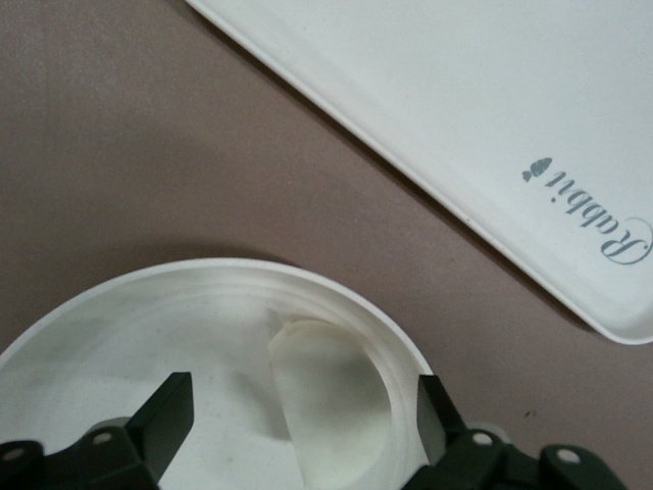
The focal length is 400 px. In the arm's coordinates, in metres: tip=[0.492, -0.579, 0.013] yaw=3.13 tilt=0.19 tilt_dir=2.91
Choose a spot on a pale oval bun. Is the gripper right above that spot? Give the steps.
Pale oval bun: at (337, 408)
Where the gripper would land: (304, 398)
Offset right in the image ≈ 0.014 m
Offset up in the image ≈ -0.005 m
Image right, in the arm's axes = (cos(yaw), sin(yaw)) = (cos(3.13), sin(3.13)) = (-1.000, 0.012)
Image up, in the arm's axes = (-sin(yaw), cos(yaw)) = (-0.012, -1.000)
Move = offset right × image right + offset up × image up = 0.014 × (-1.000, 0.012) + (-0.005) × (-0.012, -1.000) = (-0.014, 0.005) m
Target = tip + move = (0.492, -0.579) + (-0.014, 0.005) = (0.478, -0.574) m
Length of the move = √((-0.014)² + 0.005²) = 0.015 m
Lined up (within 0.02 m)? 0.015 < 0.02, so yes
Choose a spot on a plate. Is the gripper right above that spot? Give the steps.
Plate: at (153, 327)
Where the gripper would land: (304, 398)
Offset right in the image ≈ -0.059 m
Offset up in the image ≈ 0.032 m
Image right, in the arm's axes = (cos(yaw), sin(yaw)) = (cos(3.13), sin(3.13)) = (-1.000, 0.012)
Image up, in the arm's axes = (-sin(yaw), cos(yaw)) = (-0.012, -1.000)
Move = offset right × image right + offset up × image up = -0.059 × (-1.000, 0.012) + 0.032 × (-0.012, -1.000) = (0.059, -0.033) m
Target = tip + move = (0.492, -0.579) + (0.059, -0.033) = (0.551, -0.612) m
Length of the move = √(0.059² + (-0.033)²) = 0.068 m
Lined up (within 0.02 m)? 0.068 ≥ 0.02, so no
